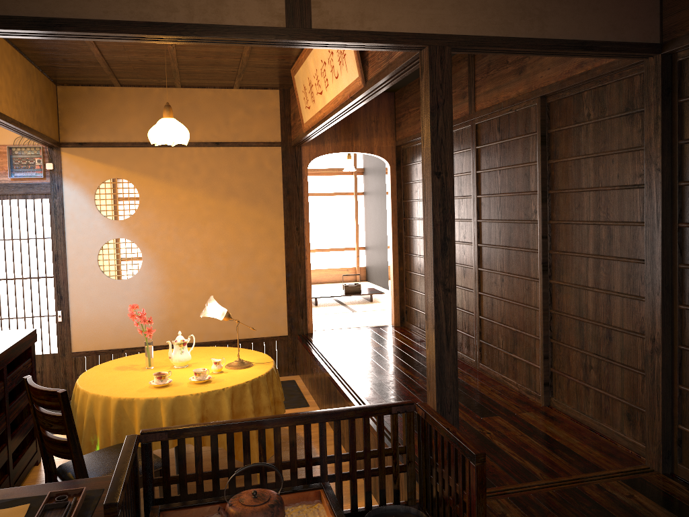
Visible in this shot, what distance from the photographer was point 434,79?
8.28 ft

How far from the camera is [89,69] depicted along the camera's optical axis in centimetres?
520

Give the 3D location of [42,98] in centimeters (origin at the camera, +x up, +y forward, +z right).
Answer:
(124, 518, -263)

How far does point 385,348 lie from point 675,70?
358cm

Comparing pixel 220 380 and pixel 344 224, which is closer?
pixel 220 380

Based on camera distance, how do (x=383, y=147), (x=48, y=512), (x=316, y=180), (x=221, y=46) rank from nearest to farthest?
(x=48, y=512) < (x=221, y=46) < (x=383, y=147) < (x=316, y=180)

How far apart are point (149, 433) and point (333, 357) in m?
3.18

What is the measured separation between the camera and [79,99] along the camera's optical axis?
579cm

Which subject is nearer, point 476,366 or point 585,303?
point 585,303

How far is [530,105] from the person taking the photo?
12.8 feet

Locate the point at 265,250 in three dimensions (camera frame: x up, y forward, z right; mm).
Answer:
(-93, 6276, -832)

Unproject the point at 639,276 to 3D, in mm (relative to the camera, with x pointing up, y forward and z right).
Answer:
(-181, 3080, 1524)

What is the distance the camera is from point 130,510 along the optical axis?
80.8 inches

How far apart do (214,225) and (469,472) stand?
4554mm

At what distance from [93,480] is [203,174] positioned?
4.20m

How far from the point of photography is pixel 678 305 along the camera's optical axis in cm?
281

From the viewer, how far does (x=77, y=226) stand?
19.1 ft

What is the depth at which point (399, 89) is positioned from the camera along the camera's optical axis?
6385 millimetres

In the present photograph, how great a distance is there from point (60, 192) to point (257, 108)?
6.89ft

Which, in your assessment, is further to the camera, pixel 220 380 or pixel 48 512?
pixel 220 380

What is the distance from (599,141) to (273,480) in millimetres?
2912

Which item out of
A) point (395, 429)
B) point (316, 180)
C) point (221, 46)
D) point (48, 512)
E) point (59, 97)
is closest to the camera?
point (48, 512)

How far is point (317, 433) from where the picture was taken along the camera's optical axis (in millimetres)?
4726
